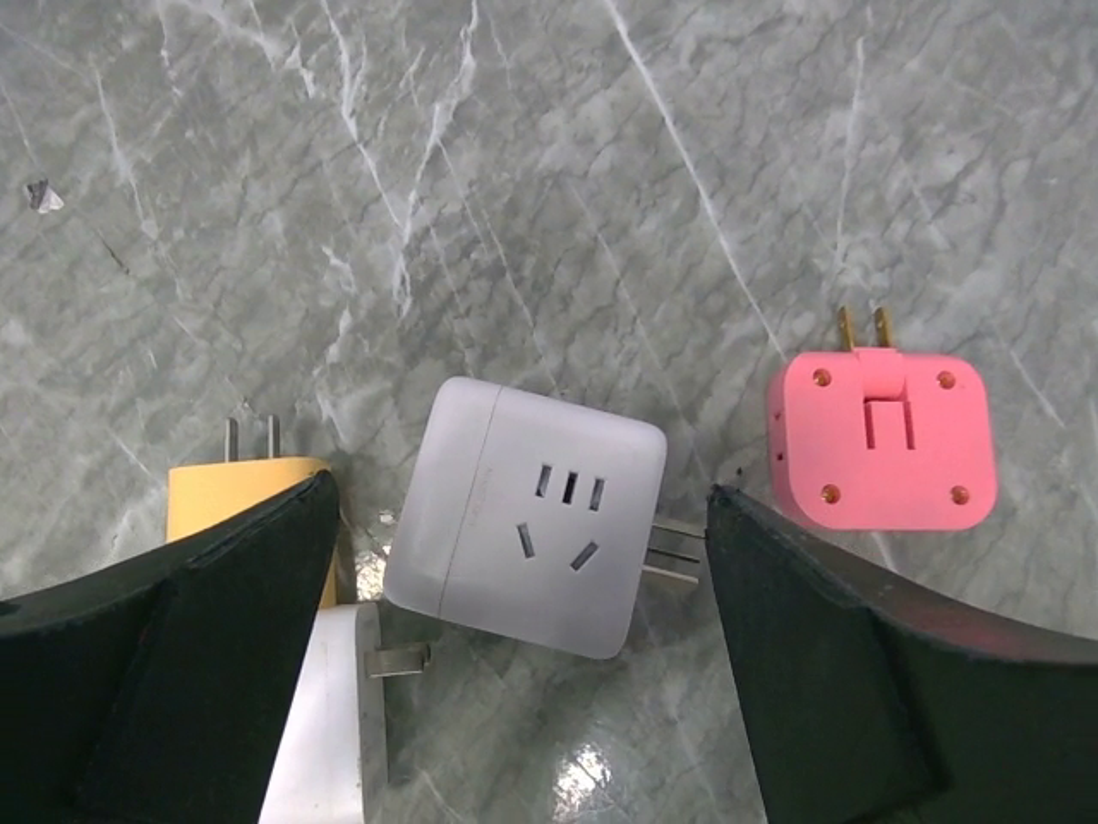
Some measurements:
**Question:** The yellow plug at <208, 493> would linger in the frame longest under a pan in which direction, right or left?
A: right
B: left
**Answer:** B

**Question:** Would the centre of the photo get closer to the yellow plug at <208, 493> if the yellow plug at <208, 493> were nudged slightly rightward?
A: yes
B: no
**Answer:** A

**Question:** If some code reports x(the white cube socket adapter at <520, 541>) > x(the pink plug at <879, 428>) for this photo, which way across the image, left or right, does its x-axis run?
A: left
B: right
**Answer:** A

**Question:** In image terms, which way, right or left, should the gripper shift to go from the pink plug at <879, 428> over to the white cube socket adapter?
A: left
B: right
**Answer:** A

